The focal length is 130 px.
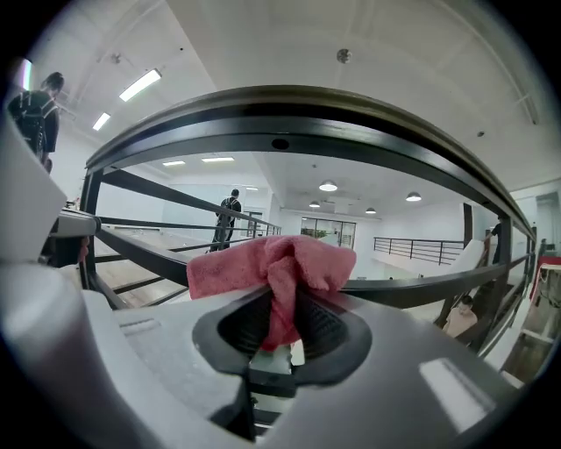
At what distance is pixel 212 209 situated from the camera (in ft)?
3.852

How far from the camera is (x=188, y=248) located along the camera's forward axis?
34.91 inches

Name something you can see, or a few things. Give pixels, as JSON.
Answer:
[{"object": "handrail", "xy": [351, 122]}]

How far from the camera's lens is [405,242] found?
172.32 inches

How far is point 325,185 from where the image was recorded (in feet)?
10.811

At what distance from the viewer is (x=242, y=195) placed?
4.670 m
